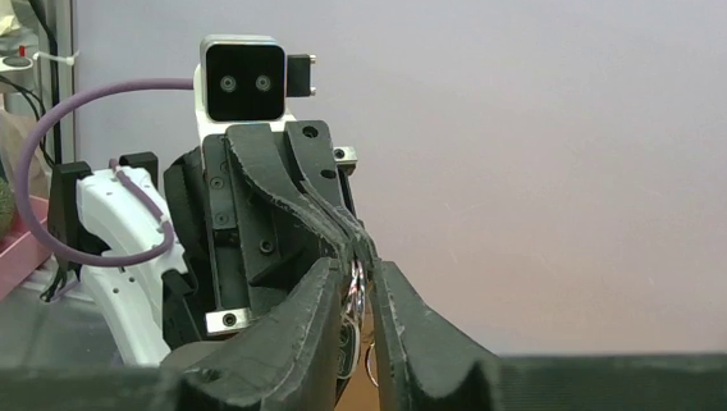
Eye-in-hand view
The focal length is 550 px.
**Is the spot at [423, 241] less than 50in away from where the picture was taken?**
Yes.

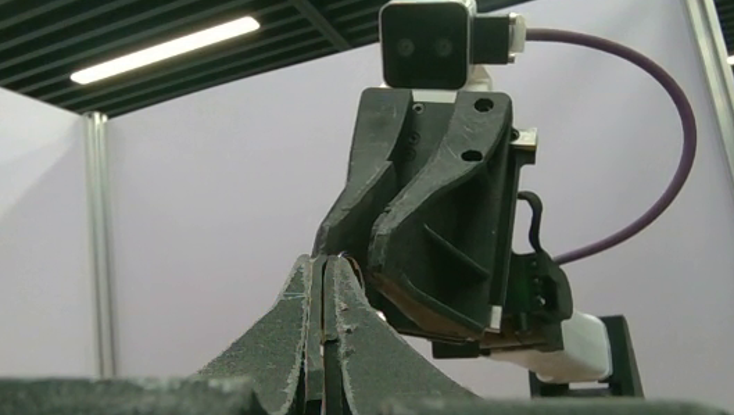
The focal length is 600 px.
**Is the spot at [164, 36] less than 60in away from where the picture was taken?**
No.

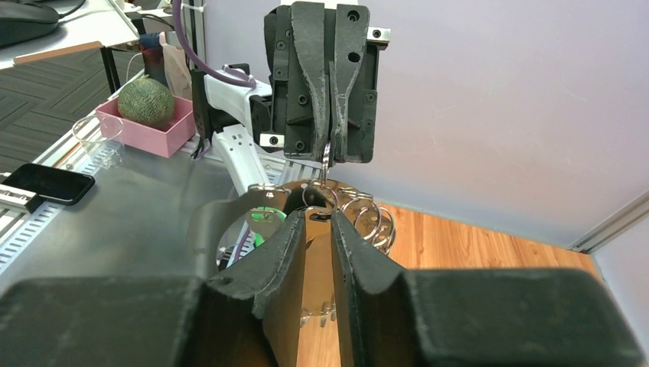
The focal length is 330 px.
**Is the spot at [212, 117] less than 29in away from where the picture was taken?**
Yes.

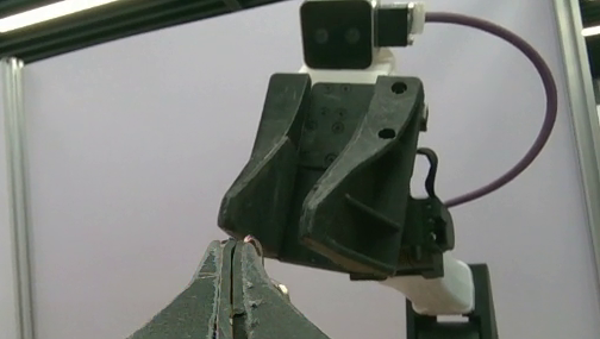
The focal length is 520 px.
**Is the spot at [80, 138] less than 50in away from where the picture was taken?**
Yes.

